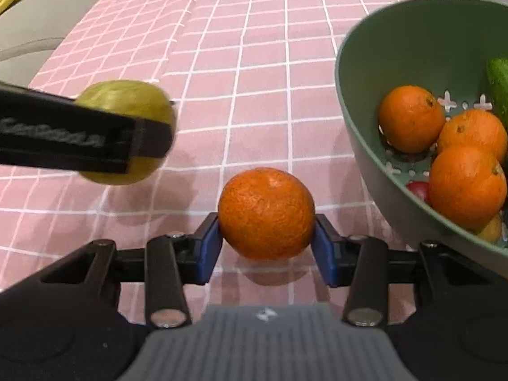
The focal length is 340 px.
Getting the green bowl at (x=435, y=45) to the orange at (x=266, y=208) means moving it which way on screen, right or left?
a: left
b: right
a: left
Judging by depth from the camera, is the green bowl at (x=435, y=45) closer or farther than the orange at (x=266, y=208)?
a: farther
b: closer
a: farther
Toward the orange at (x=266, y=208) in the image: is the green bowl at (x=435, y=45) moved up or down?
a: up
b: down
b: down
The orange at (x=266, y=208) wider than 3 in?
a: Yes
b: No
b: No
